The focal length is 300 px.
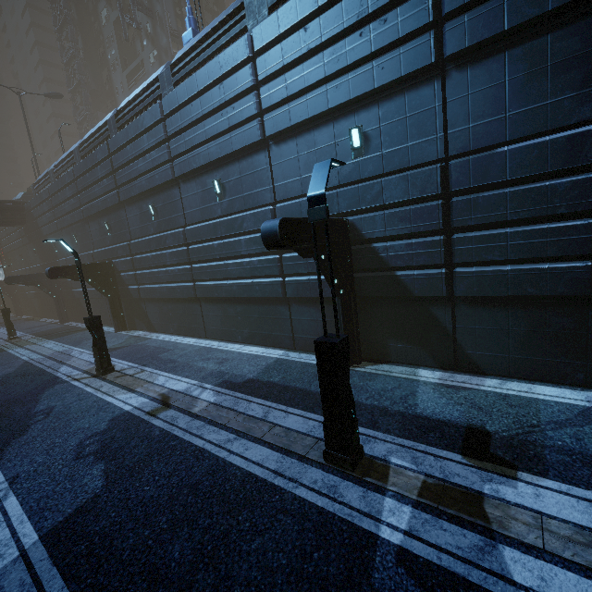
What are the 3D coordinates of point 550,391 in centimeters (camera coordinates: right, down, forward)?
(620, 233, 720)

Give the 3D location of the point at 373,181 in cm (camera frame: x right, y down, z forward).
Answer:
(233, -345, 894)

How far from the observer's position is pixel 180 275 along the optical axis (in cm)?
1588

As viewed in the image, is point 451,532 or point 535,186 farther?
point 535,186

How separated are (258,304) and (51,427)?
310 inches

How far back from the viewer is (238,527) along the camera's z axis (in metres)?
4.65

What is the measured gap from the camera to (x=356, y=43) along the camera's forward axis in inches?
331

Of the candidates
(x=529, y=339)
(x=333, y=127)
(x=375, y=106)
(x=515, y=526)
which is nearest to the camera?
(x=515, y=526)

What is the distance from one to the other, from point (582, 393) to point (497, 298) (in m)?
2.79

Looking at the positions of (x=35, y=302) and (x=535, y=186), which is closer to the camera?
(x=535, y=186)

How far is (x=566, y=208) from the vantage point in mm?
6551

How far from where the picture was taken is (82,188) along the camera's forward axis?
68.4ft

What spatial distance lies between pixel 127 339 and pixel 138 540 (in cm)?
1597

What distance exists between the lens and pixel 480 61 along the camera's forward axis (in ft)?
23.2

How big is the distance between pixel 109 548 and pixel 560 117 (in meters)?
11.8

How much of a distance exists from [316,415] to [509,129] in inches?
328

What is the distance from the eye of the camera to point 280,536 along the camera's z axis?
443 centimetres

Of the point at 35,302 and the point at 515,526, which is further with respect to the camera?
the point at 35,302

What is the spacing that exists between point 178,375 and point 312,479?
25.0ft

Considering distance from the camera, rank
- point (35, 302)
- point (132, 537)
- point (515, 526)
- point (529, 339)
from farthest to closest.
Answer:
point (35, 302)
point (529, 339)
point (132, 537)
point (515, 526)

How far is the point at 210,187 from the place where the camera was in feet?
44.2

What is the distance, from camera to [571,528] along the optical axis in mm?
3992

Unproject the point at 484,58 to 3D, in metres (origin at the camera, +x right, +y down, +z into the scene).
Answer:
(4.47, -5.63, 7.02)
